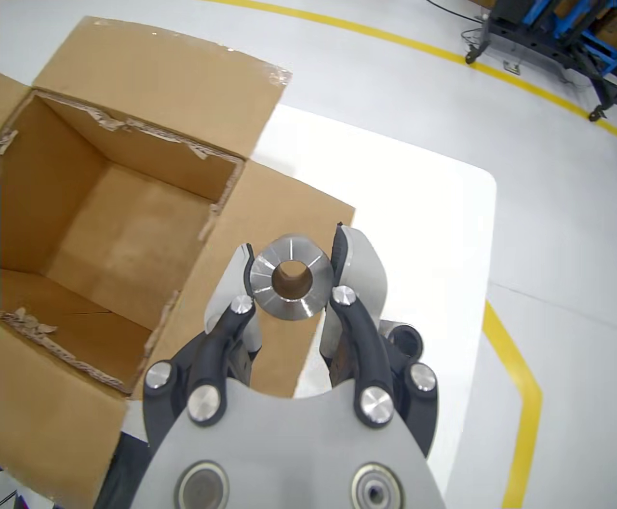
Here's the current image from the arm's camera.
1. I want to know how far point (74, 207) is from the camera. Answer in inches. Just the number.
14.2
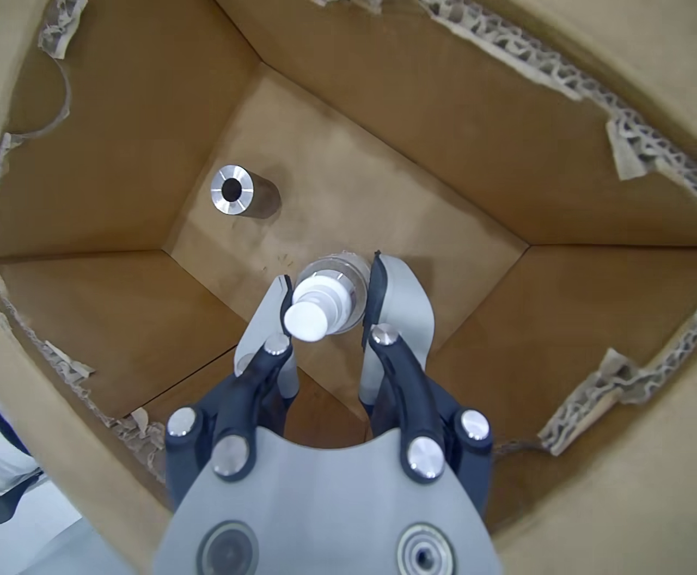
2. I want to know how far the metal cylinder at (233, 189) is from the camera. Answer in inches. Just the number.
8.1
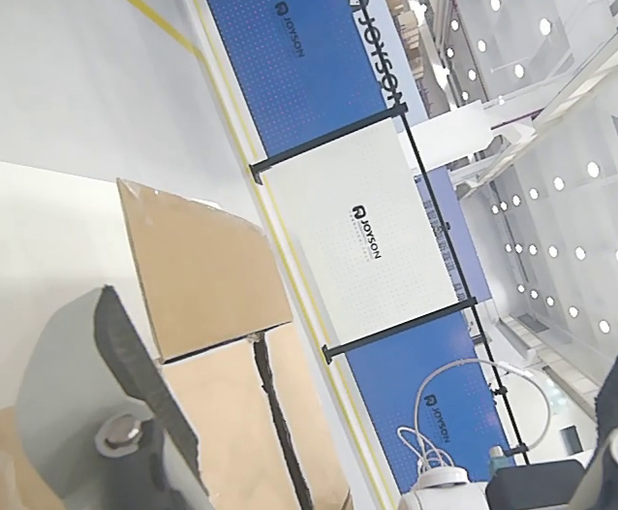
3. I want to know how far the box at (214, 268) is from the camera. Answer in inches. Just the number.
15.7
